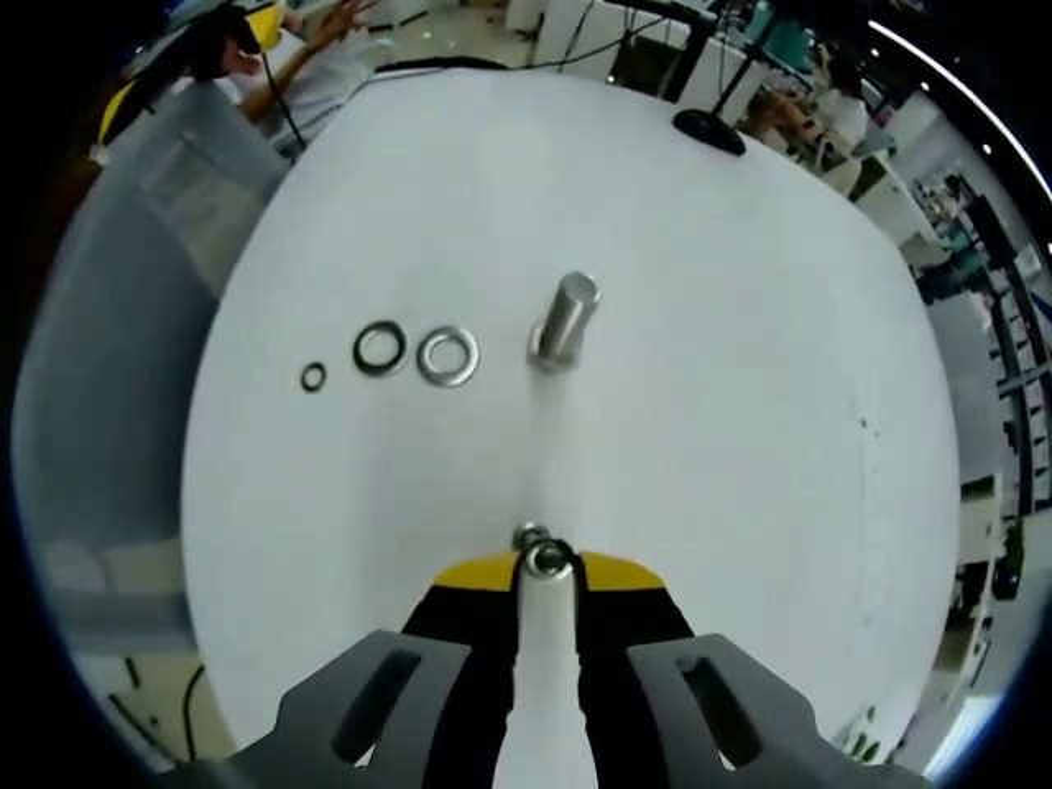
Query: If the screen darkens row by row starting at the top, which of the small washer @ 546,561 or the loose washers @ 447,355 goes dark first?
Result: the loose washers
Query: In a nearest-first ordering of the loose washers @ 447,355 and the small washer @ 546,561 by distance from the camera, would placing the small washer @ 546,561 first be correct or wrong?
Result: correct
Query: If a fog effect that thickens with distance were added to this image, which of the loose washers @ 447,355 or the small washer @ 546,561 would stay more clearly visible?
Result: the small washer
